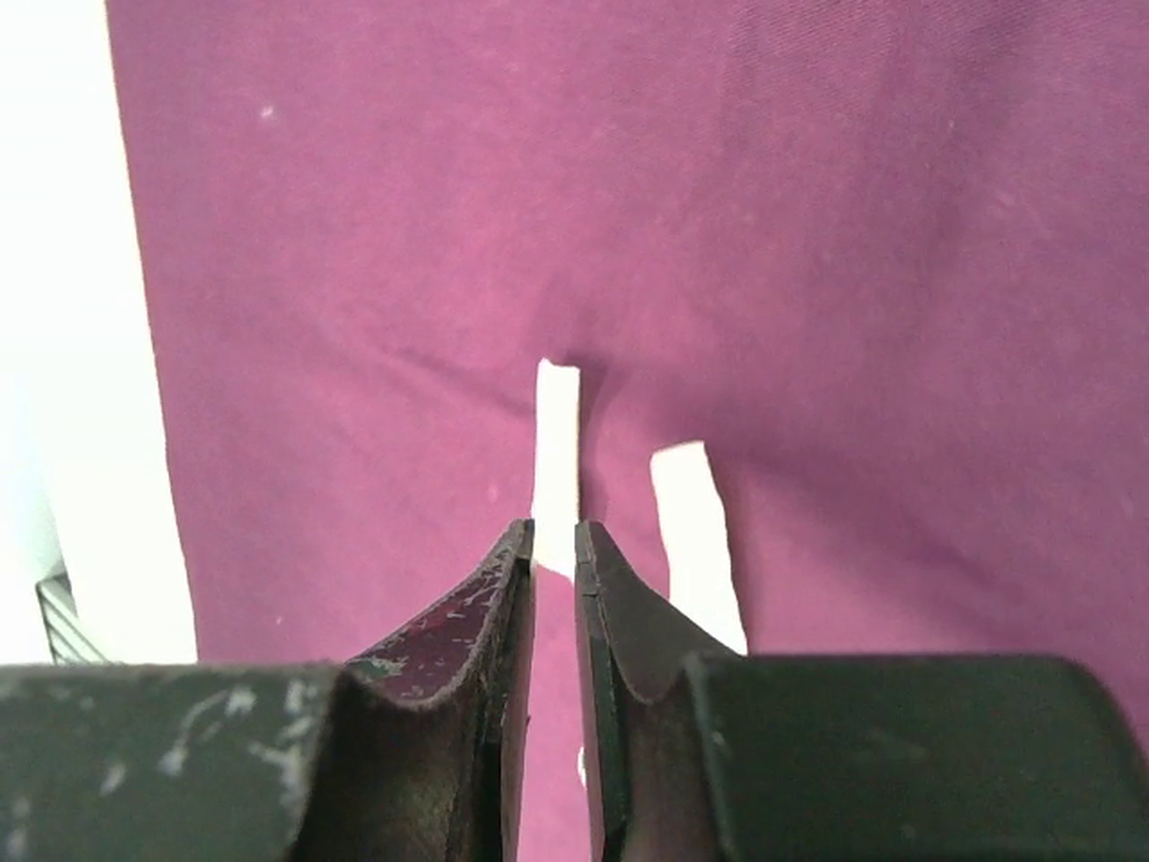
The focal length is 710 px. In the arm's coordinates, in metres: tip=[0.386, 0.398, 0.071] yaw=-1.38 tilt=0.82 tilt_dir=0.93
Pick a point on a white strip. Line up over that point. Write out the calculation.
White strip: pixel (692, 516)
Going straight down, the gripper lands at: (659, 473)
Error right in the picture ≈ 0.009 m
Error up in the picture ≈ -0.010 m
Picture right, in the arm's axes = (cos(yaw), sin(yaw)) = (cos(-1.38), sin(-1.38)) = (0.190, -0.982)
Picture up, in the arm's axes = (-sin(yaw), cos(yaw)) = (0.982, 0.190)
Move = error right × picture right + error up × picture up = 0.009 × (0.190, -0.982) + (-0.010) × (0.982, 0.190) = (-0.008, -0.011) m
Goal = tip + move = (0.386, 0.398) + (-0.008, -0.011) = (0.378, 0.387) m
Length of the move = √((-0.008)² + (-0.011)²) = 0.014 m
Lined up before the move (within 0.02 m)? 0.014 < 0.02, so yes
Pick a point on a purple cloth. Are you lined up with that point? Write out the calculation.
Purple cloth: pixel (828, 237)
Going straight down, the gripper lands at: (659, 473)
Error right in the picture ≈ 0.036 m
Error up in the picture ≈ 0.060 m
Picture right, in the arm's axes = (cos(yaw), sin(yaw)) = (cos(-1.38), sin(-1.38)) = (0.190, -0.982)
Picture up, in the arm's axes = (-sin(yaw), cos(yaw)) = (0.982, 0.190)
Move = error right × picture right + error up × picture up = 0.036 × (0.190, -0.982) + 0.060 × (0.982, 0.190) = (0.066, -0.024) m
Goal = tip + move = (0.386, 0.398) + (0.066, -0.024) = (0.452, 0.374) m
Length of the move = √(0.066² + (-0.024)²) = 0.070 m
Lined up (within 0.02 m)? 0.070 ≥ 0.02, so no
